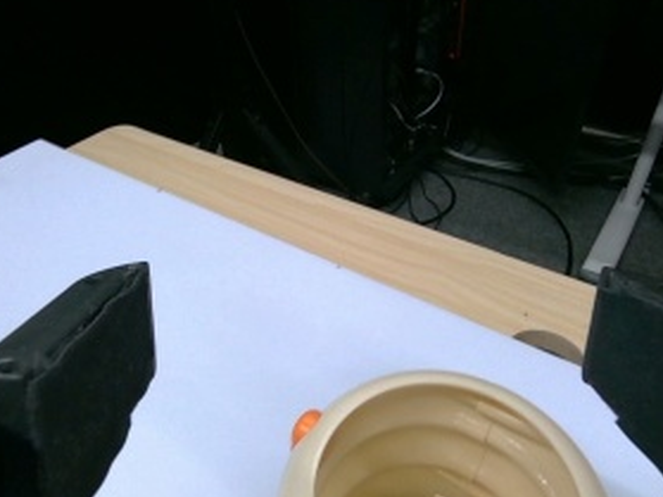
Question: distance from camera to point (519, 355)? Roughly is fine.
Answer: 0.31 metres or so.

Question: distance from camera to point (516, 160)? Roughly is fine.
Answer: 1.72 metres or so.

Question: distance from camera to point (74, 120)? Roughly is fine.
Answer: 1.05 metres or so.

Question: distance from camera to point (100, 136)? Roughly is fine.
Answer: 0.60 metres or so.

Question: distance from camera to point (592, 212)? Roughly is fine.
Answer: 1.55 metres or so.

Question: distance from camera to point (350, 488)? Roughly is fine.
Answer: 0.20 metres or so.

